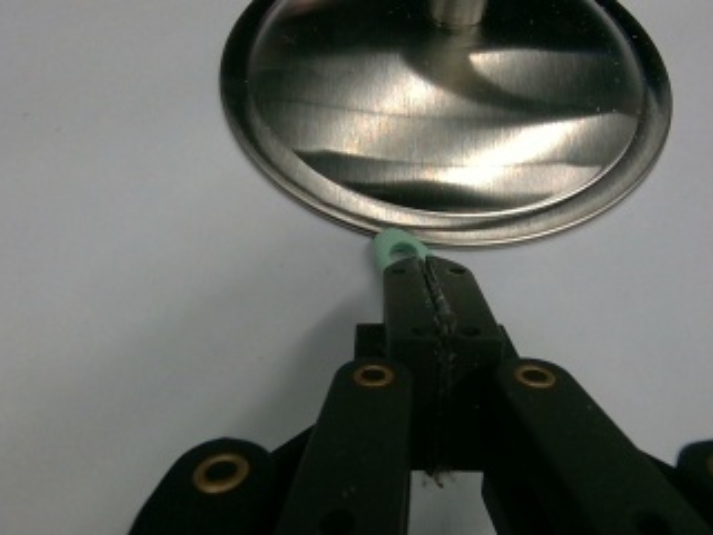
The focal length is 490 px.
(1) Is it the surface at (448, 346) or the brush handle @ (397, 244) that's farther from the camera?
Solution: I think the brush handle @ (397, 244).
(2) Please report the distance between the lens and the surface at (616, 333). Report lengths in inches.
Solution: 4.6 in.
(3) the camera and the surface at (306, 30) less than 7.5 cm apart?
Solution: no
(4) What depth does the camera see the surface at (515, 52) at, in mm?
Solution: The depth is 151 mm.
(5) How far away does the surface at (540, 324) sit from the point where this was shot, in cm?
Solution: Approximately 11.8 cm.
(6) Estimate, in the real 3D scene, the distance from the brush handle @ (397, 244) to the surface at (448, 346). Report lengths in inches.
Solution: About 2.2 in.
